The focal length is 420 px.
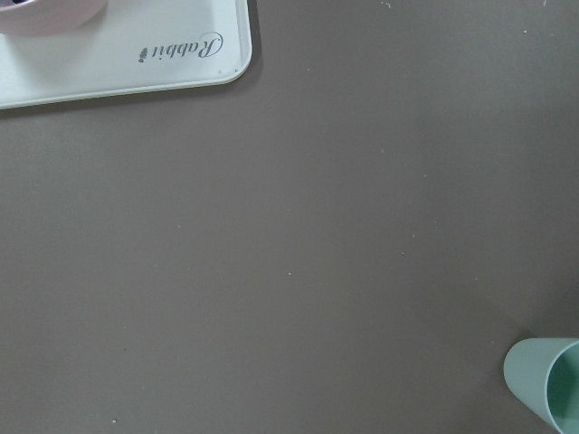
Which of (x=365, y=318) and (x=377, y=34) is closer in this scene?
(x=365, y=318)

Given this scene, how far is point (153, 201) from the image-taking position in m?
0.406

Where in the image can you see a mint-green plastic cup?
(547, 381)

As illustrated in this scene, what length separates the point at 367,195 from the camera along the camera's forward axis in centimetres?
40.5

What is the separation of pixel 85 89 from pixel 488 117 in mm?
404

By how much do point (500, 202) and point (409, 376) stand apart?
186mm

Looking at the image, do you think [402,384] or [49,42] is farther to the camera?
[49,42]

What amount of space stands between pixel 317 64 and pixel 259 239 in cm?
18.8

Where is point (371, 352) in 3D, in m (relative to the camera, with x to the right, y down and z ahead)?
(0.074, 0.120, 0.380)

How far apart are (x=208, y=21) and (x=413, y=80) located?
22.0 cm

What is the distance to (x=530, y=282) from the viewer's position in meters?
0.391

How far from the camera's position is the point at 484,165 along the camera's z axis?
0.410m

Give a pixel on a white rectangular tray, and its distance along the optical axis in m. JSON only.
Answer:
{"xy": [118, 54], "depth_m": 0.430}

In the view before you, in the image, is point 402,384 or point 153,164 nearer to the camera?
point 402,384

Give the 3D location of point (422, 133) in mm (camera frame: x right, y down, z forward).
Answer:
(130, -85, 416)

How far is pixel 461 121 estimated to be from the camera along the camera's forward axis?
1.370 ft

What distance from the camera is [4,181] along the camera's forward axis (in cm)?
41.0

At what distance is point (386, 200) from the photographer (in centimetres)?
40.4

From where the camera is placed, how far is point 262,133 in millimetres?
417
